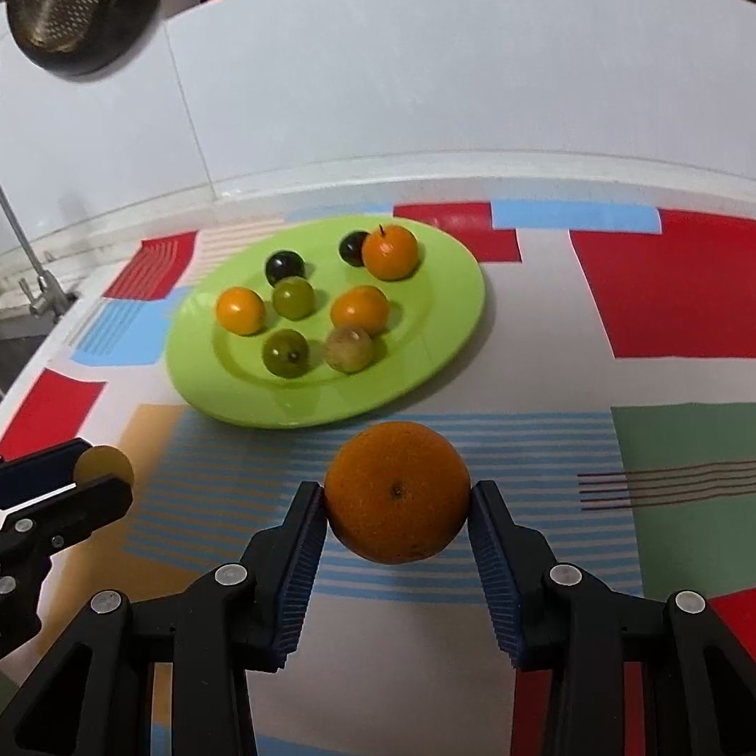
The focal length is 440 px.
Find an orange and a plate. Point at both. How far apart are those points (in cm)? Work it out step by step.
Orange: at (396, 487), depth ≈ 10.3 cm
Plate: at (219, 372), depth ≈ 25.3 cm
Difference across the image ≈ 11.3 cm
Depth difference = 25.3 − 10.3 = 15.0 cm
Straight-line distance = √(difference across the image² + depth difference²) = √(11.3² + 15.0²) = 18.8 cm
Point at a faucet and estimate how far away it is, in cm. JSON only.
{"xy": [51, 299], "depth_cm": 38.5}
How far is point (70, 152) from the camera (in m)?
0.350
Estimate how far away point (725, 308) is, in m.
0.252
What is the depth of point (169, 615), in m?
0.066
